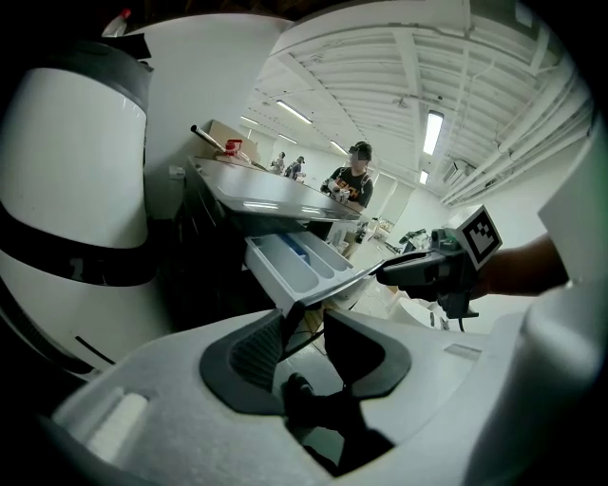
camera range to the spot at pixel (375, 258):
139.9 inches.
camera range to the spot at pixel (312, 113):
128.7 inches.
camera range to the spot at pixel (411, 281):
7.3 inches.
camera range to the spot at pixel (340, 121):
126.5 inches.
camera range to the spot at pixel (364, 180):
51.9 inches.
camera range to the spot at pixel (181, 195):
30.8 inches.
